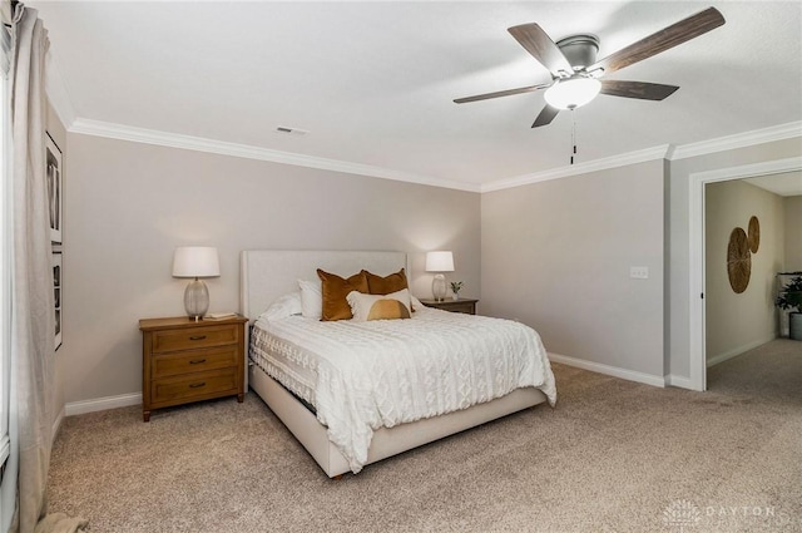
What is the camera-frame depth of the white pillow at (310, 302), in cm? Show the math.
Edge pixels: (309, 280), (311, 318)
Real span parallel to the image plane ~ 37.4 cm
Span in the image = sqrt((311 - 309)**2 + (318 - 280)**2) = 38 px
Focal length ~ 400 px
Distance = focal length * real span / span in the image = 400 * 37.4 / 38 = 393.7 cm
